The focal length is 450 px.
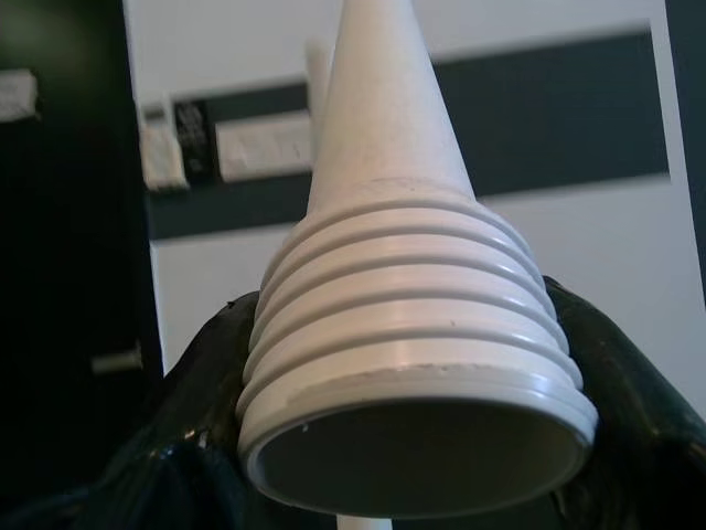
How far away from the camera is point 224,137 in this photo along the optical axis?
578mm

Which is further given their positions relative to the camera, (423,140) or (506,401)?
(423,140)

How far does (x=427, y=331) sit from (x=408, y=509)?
0.040 metres

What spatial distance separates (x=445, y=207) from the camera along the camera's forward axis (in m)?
0.064

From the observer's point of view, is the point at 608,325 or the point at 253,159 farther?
the point at 253,159

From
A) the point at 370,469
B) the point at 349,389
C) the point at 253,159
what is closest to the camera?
the point at 349,389

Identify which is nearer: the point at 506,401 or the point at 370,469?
the point at 506,401

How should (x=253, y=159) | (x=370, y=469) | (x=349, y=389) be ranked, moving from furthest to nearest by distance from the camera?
(x=253, y=159)
(x=370, y=469)
(x=349, y=389)

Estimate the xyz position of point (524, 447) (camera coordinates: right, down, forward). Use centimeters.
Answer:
(2.7, 2.9, 6.8)

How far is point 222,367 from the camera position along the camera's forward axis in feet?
0.217

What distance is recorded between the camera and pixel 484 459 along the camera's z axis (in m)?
0.071

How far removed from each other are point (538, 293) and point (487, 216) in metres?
0.014

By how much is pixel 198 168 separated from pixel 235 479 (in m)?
0.578

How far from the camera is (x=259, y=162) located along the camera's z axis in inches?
22.21

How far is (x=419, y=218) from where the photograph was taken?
0.201 feet

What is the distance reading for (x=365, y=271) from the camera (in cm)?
5.8

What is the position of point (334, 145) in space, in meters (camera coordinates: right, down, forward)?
(-0.003, -0.022, 0.085)

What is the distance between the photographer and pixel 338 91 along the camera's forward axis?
9.7 centimetres

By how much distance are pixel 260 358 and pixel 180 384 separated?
14 millimetres

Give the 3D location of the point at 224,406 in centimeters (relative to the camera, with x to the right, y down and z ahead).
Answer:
(-1.8, 2.1, 6.2)

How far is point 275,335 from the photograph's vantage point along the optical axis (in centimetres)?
6.1
